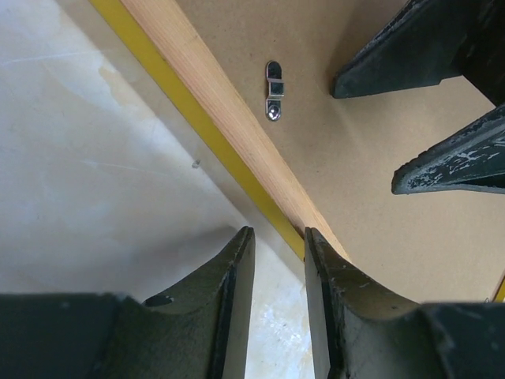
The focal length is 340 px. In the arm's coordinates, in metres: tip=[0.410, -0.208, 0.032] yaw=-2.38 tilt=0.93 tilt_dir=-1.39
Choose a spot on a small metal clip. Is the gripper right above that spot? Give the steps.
Small metal clip: at (274, 70)
Spot straight below the gripper: (261, 227)
Error right in the image ≈ 0.000 m
Error up in the image ≈ 0.069 m
Image right, in the arm's axes = (cos(yaw), sin(yaw)) = (cos(-2.38), sin(-2.38)) = (-0.724, -0.690)
Image up, in the arm's axes = (-sin(yaw), cos(yaw)) = (0.690, -0.724)
Move = error right × image right + error up × image up = 0.000 × (-0.724, -0.690) + 0.069 × (0.690, -0.724) = (0.048, -0.050) m
New position = tip + move = (0.410, -0.208) + (0.048, -0.050) = (0.458, -0.258) m
Length of the move = √(0.048² + (-0.050)²) = 0.069 m
Lined up (within 0.02 m)? 0.069 ≥ 0.02, so no
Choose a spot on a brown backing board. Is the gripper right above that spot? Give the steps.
Brown backing board: at (432, 242)
Spot straight below the gripper: (261, 227)
Error right in the image ≈ 0.146 m
Error up in the image ≈ -0.033 m
Image right, in the arm's axes = (cos(yaw), sin(yaw)) = (cos(-2.38), sin(-2.38)) = (-0.724, -0.690)
Image up, in the arm's axes = (-sin(yaw), cos(yaw)) = (0.690, -0.724)
Move = error right × image right + error up × image up = 0.146 × (-0.724, -0.690) + (-0.033) × (0.690, -0.724) = (-0.128, -0.077) m
New position = tip + move = (0.410, -0.208) + (-0.128, -0.077) = (0.282, -0.285) m
Length of the move = √((-0.128)² + (-0.077)²) = 0.149 m
Lined up (within 0.02 m)? 0.149 ≥ 0.02, so no
